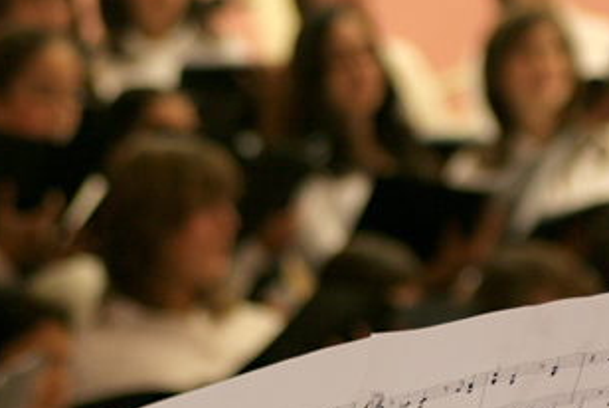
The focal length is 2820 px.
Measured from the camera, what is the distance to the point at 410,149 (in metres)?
5.24

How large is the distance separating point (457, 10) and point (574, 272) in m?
6.41

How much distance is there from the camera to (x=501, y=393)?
4.30 ft

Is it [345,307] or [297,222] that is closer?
[345,307]

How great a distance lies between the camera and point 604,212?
183 inches

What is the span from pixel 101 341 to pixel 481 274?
0.57 metres

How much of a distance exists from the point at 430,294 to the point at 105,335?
630mm

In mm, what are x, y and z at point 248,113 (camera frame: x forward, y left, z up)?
(5256, 105, 168)

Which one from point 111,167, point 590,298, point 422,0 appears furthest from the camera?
point 422,0

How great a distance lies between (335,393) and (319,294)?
234 cm

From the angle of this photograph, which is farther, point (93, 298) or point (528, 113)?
point (528, 113)

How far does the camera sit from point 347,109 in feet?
16.9

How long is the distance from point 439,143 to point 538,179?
2.51 ft

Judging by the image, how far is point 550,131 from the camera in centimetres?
533

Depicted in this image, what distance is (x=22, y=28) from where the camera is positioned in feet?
14.3

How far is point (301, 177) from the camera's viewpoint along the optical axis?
438cm

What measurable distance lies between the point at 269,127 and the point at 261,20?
14.9 ft

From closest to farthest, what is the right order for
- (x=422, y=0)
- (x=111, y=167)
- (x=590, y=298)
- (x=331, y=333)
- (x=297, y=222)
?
1. (x=590, y=298)
2. (x=331, y=333)
3. (x=111, y=167)
4. (x=297, y=222)
5. (x=422, y=0)

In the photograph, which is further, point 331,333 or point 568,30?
point 568,30

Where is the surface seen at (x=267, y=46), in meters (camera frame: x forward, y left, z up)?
(9.84, 0.13, 0.55)

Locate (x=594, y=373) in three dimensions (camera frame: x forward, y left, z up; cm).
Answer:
(131, -13, -8)

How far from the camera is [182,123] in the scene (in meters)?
4.68

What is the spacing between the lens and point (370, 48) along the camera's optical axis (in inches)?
205
